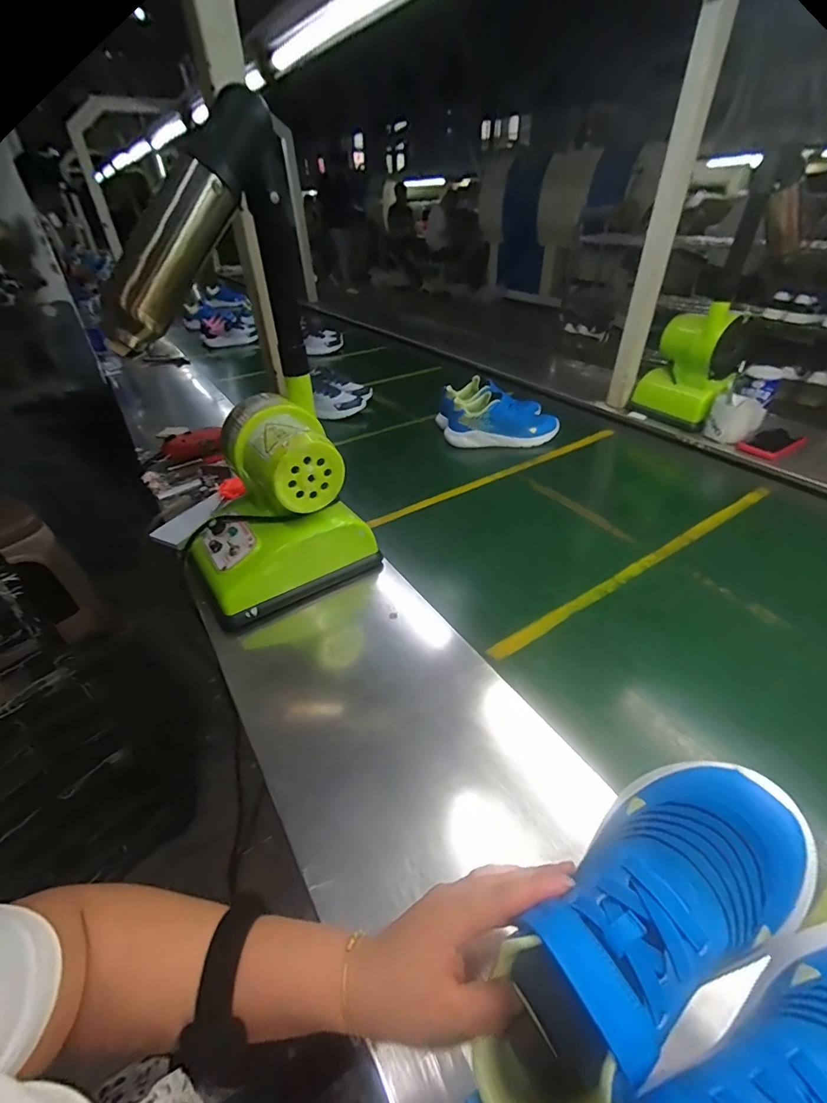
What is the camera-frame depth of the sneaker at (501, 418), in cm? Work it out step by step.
Edges: (443, 430), (560, 428)
Physical size parallel to the image plane ≈ 27.0 cm
Size in pixels = √((560 − 443)² + (430 − 428)²) = 117 px
Focal length ≈ 450 px
Distance from the camera = focal length × physical size / size in pixels = 450 × 27.0 / 117 = 103.8 cm
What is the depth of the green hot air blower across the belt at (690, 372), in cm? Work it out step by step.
Edges: (726, 301), (666, 421)
Physical size parallel to the image plane ≈ 29.7 cm
Size in pixels = √((726 − 666)² + (421 − 301)²) = 134 px
Distance from the camera = focal length × physical size / size in pixels = 450 × 29.7 / 134 = 99.7 cm
